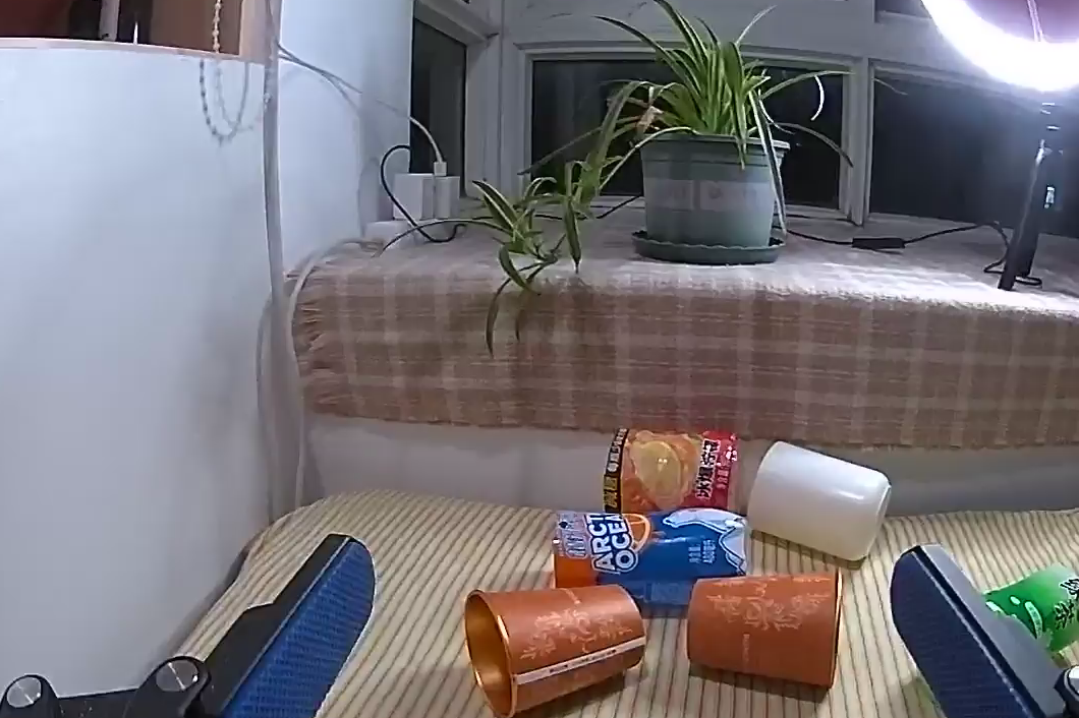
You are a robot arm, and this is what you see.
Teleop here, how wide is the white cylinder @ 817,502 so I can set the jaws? 0.068 m
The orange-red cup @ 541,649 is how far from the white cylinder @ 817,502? 0.235 m
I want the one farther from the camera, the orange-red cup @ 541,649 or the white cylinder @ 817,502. The white cylinder
